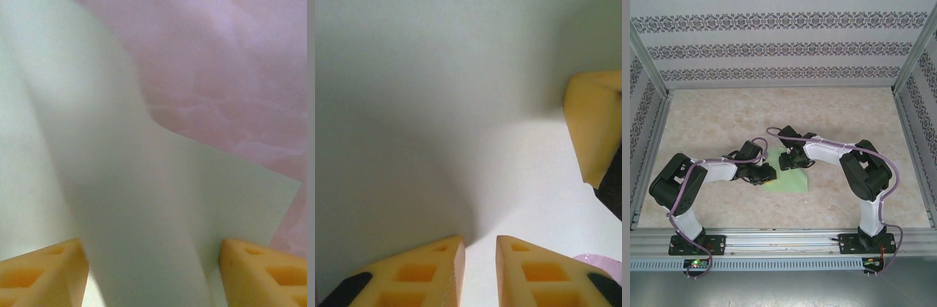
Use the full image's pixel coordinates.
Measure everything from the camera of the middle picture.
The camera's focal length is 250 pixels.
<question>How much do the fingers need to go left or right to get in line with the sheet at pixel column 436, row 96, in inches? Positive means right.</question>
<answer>-0.5</answer>
